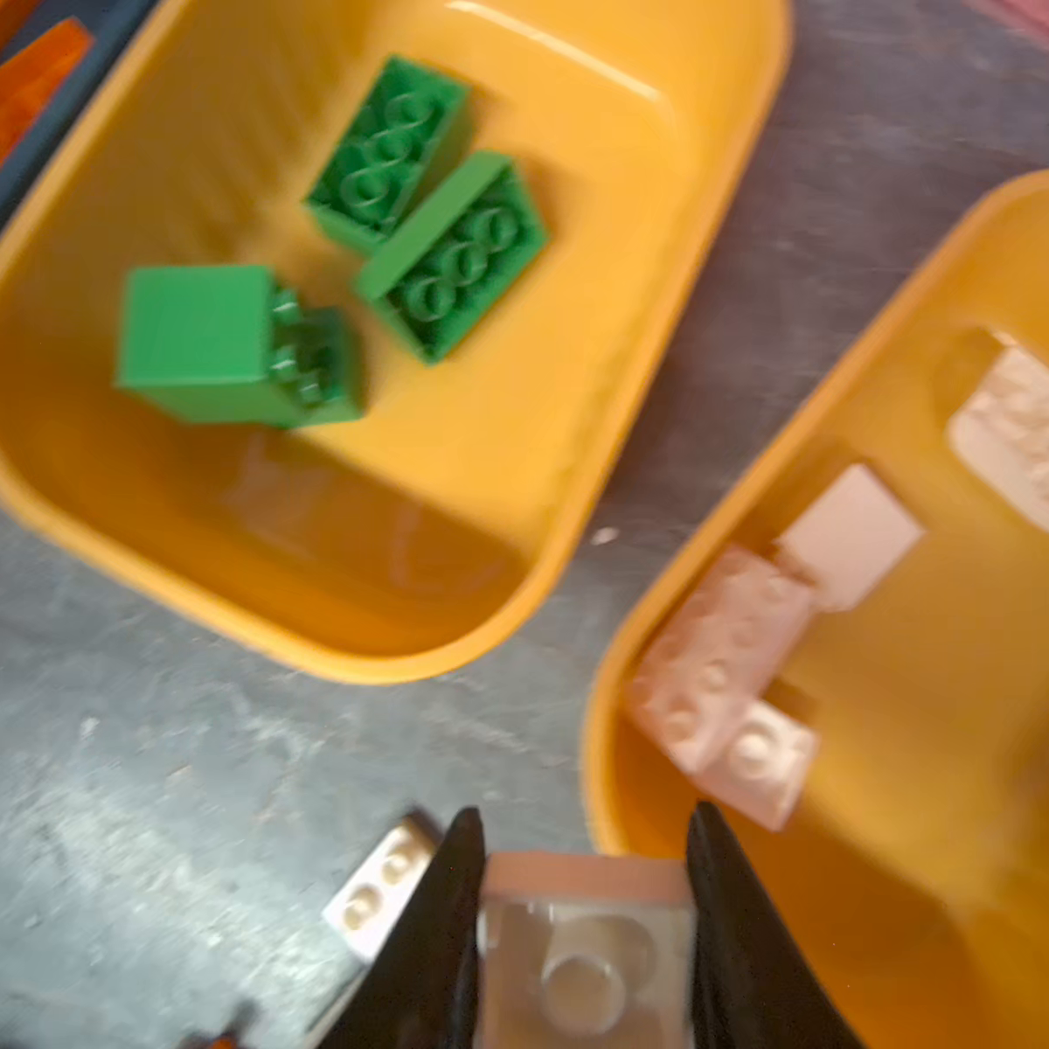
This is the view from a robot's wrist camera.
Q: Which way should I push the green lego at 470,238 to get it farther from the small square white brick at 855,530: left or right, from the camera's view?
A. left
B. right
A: A.
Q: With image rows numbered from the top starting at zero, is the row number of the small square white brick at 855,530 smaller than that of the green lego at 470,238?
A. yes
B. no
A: B.
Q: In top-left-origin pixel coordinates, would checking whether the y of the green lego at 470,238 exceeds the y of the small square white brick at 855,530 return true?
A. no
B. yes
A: A.
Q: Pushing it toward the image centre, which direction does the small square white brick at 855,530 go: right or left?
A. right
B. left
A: B.
